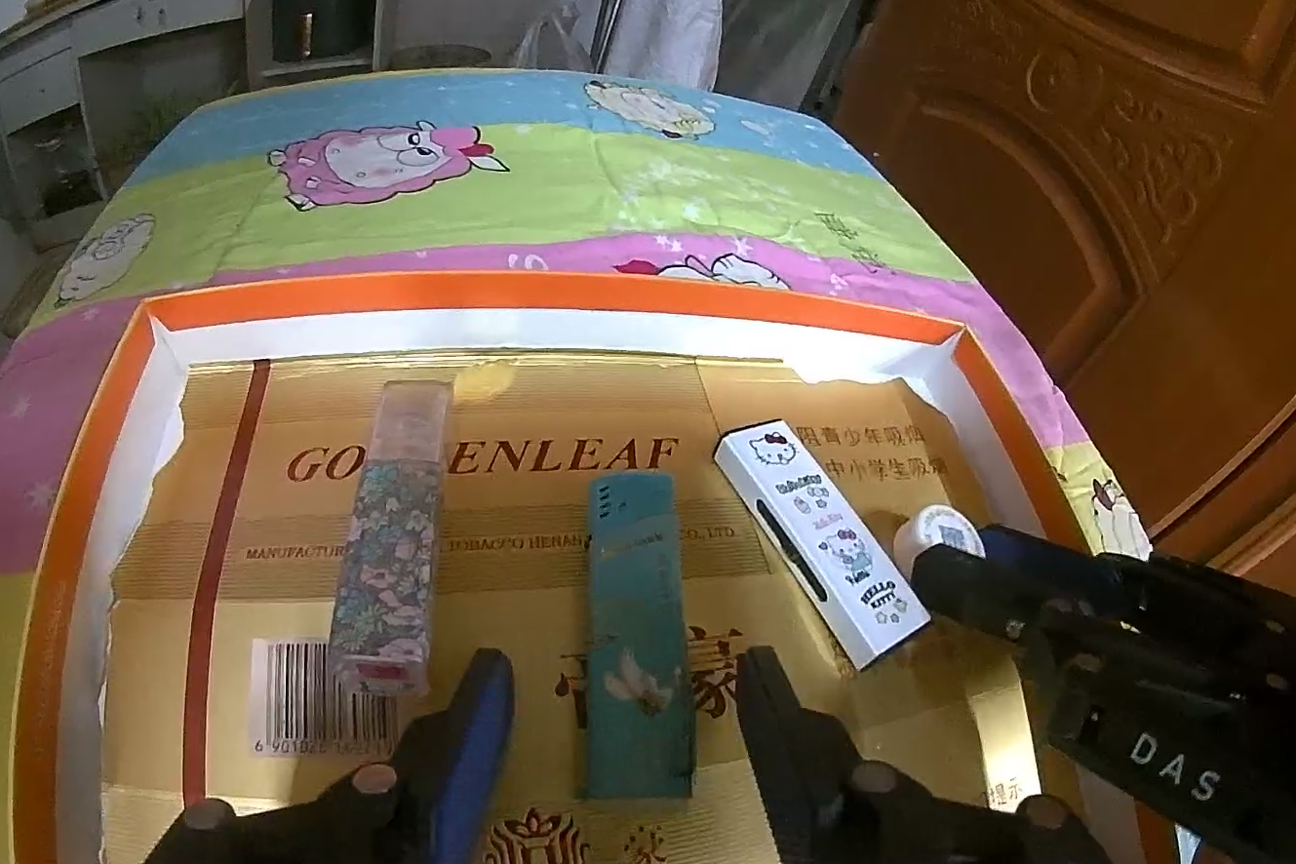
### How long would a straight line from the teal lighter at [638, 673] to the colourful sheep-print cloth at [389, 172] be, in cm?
About 26.6 cm

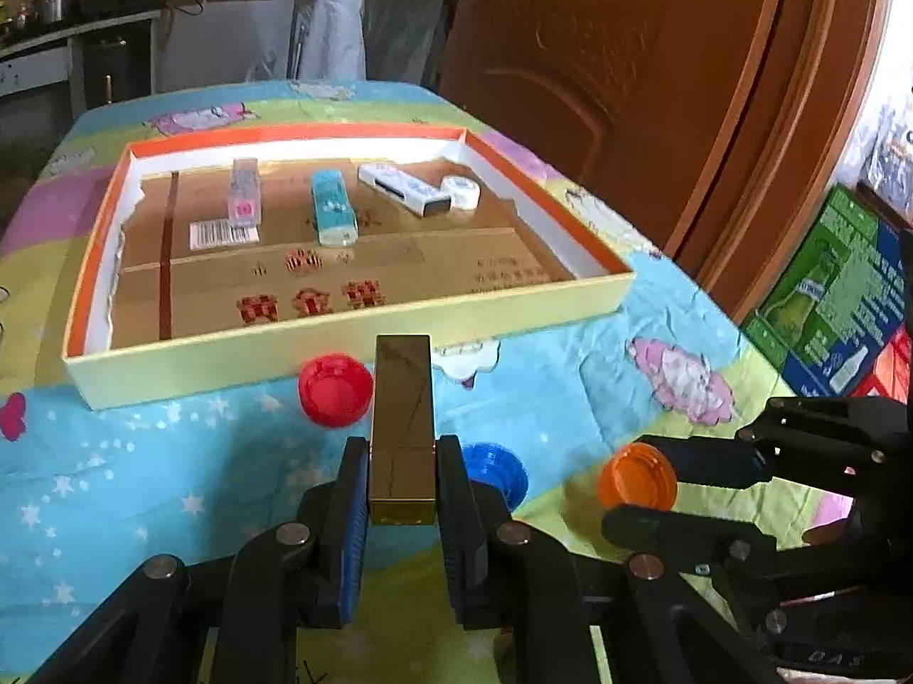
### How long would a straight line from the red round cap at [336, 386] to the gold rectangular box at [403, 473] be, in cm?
About 7.2 cm

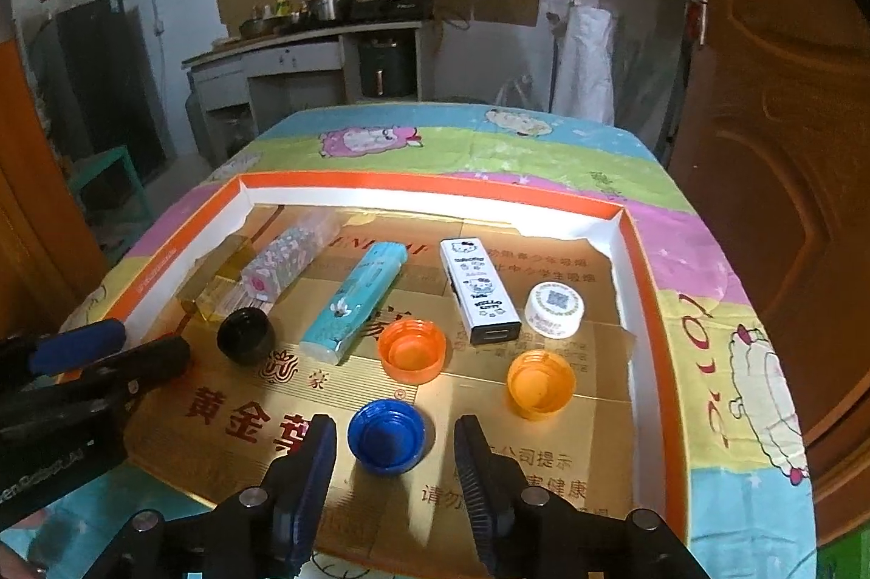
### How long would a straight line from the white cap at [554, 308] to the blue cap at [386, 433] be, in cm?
About 10.1 cm

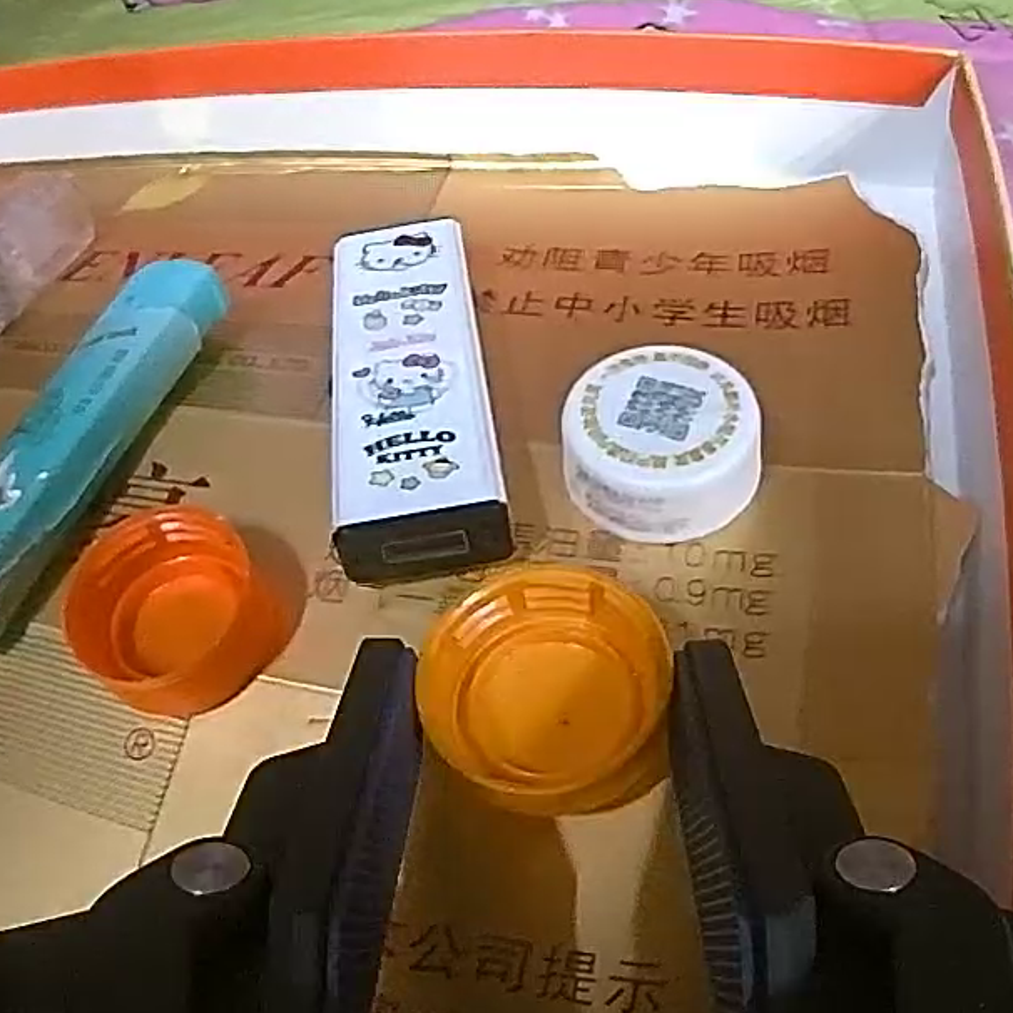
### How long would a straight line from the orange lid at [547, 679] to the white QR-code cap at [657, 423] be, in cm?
About 4.4 cm

